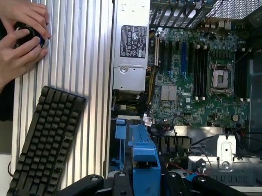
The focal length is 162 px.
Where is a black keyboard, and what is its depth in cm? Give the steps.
Pixel: (45, 138)
Edges: (25, 140), (68, 153)
Span in pixels = √((68 - 25)² + (153 - 140)²) = 45 px
True span ≈ 12.1 cm
Distance from the camera = focal length · true span / span in pixels = 162 · 12.1 / 45 = 43.6 cm
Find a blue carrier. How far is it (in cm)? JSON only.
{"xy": [143, 159], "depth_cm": 11.2}
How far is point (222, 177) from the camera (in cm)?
38.9
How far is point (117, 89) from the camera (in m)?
0.318
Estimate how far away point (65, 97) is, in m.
0.440
